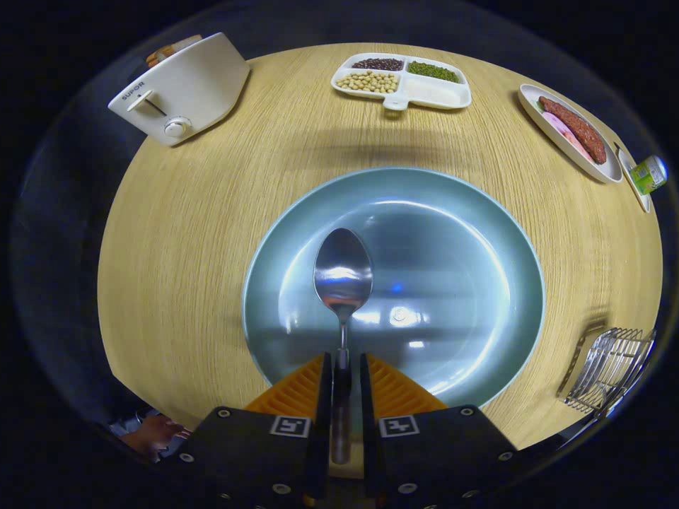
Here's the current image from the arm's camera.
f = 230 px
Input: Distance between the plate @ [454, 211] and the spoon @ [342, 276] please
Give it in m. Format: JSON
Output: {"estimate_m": 0.094}
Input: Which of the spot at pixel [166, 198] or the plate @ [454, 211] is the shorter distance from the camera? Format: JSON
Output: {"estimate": "plate @ [454, 211]"}
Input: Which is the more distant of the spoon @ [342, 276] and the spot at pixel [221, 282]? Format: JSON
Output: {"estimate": "spot at pixel [221, 282]"}
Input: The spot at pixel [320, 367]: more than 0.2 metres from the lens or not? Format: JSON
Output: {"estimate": false}
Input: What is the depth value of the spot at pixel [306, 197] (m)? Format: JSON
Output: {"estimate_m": 0.145}
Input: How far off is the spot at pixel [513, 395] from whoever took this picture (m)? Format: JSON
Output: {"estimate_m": 0.122}
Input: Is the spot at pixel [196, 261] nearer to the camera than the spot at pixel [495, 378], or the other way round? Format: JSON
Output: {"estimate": "spot at pixel [495, 378]"}
